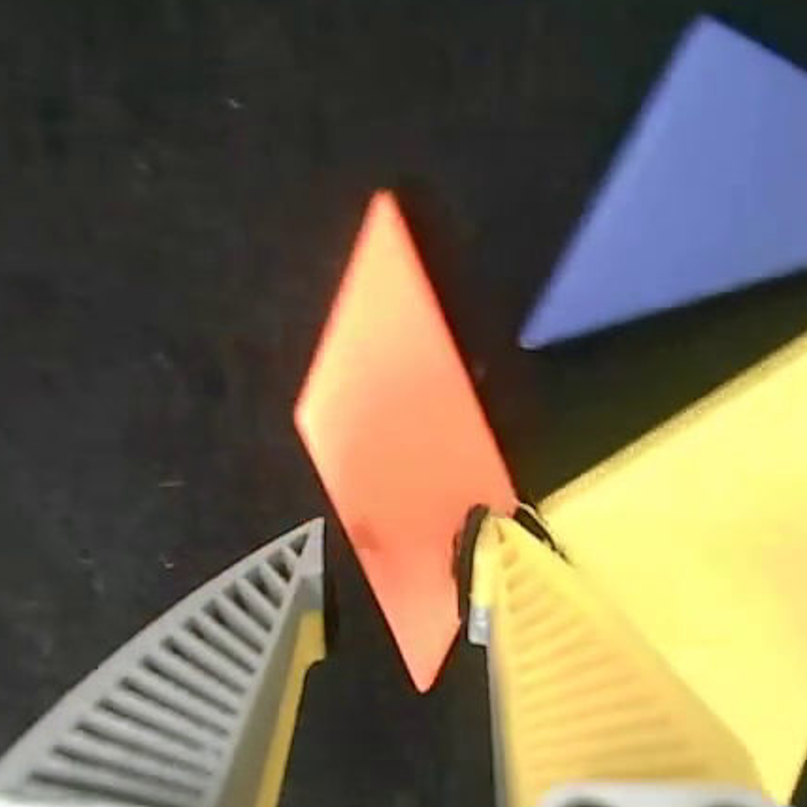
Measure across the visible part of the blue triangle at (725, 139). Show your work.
Physical size: about 3.7 cm
Opposite edges: (692, 24), (766, 278)
Size in pixels = sqrt((766 - 692)^2 + (278 - 24)^2) = 265 px
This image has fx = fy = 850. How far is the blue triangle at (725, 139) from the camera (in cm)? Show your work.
Distance = focal length * physical size / size in pixels = 850 * 3.7 / 265 = 11.9 cm
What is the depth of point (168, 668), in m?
0.095
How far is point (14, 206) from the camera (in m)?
0.131
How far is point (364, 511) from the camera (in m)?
0.138
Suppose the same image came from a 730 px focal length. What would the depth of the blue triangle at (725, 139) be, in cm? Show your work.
Distance = focal length * physical size / size in pixels = 730 * 3.7 / 265 = 10.2 cm
